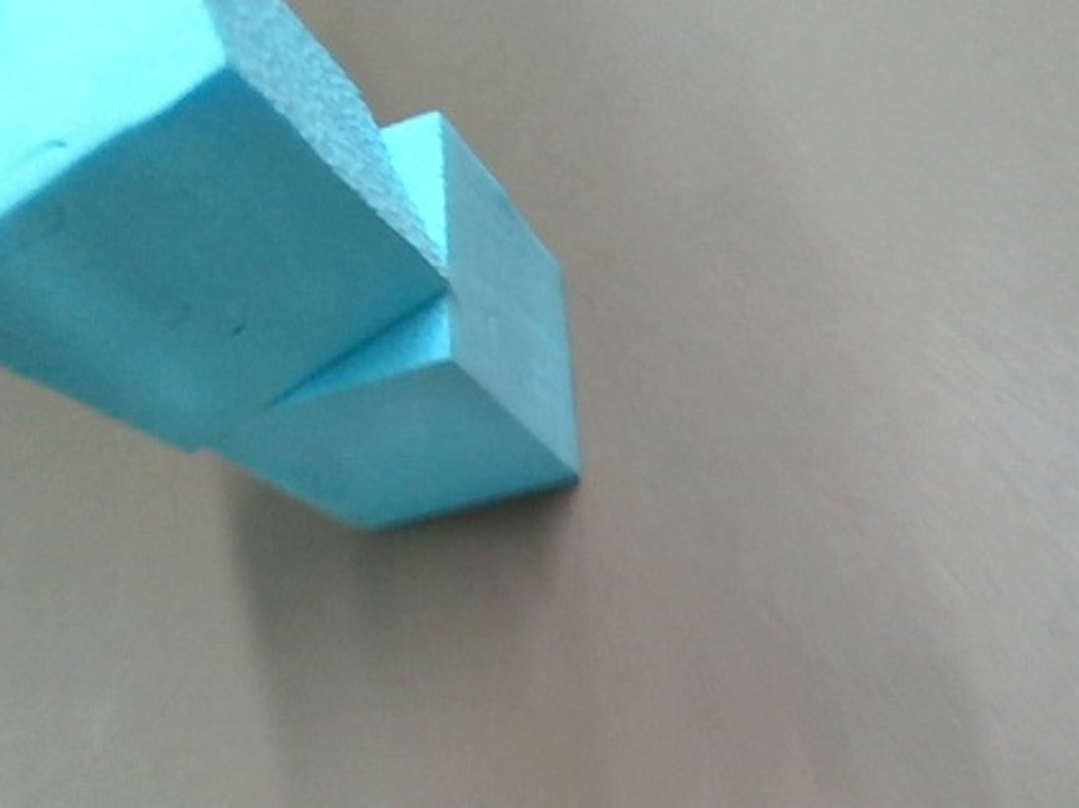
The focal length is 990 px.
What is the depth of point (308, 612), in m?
0.251
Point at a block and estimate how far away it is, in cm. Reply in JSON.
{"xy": [446, 415], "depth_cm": 20.5}
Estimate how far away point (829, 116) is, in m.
0.252
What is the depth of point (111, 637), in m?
0.266
